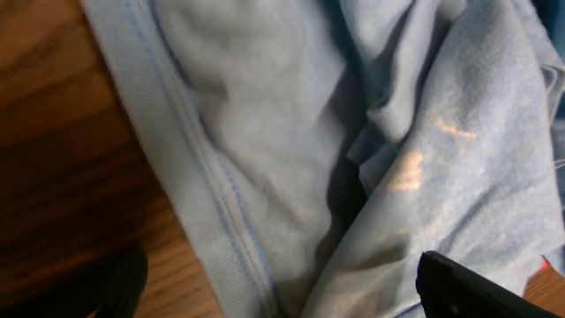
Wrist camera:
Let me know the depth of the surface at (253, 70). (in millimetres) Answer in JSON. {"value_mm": 104}
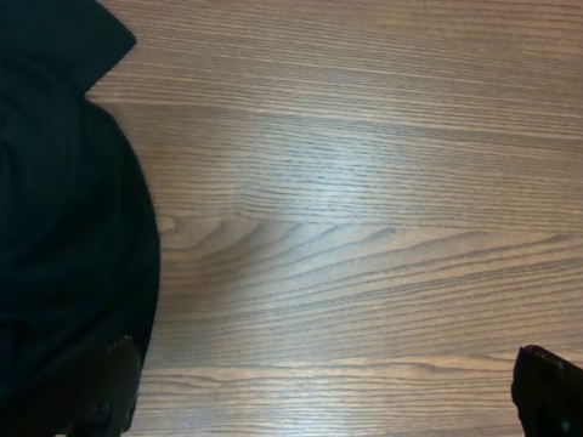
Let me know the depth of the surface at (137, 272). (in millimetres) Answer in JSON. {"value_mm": 317}
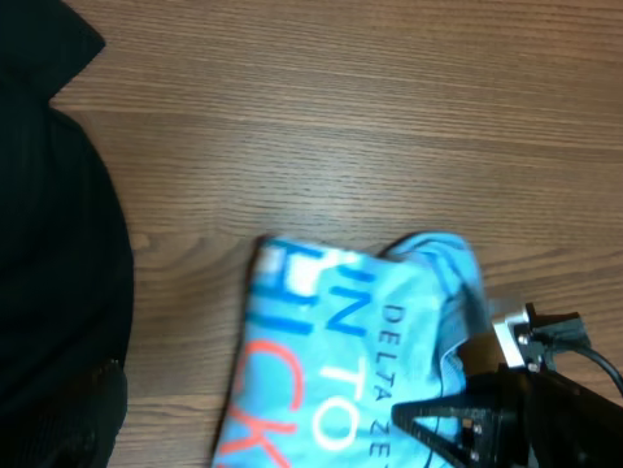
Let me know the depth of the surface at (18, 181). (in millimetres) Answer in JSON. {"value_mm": 286}
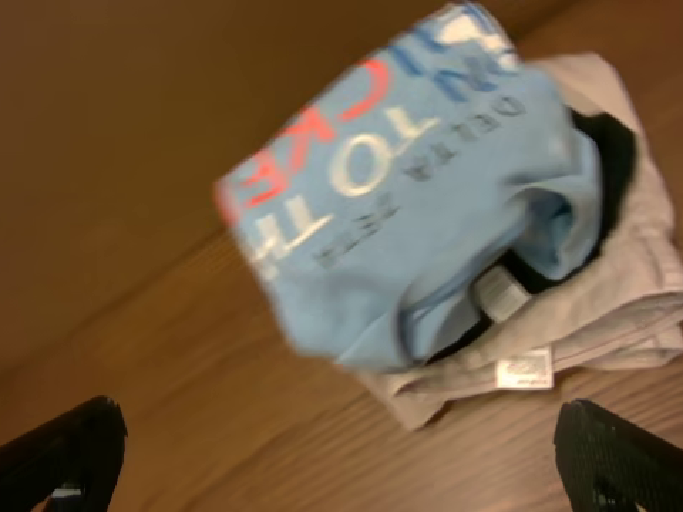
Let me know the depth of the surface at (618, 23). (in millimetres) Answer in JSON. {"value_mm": 433}
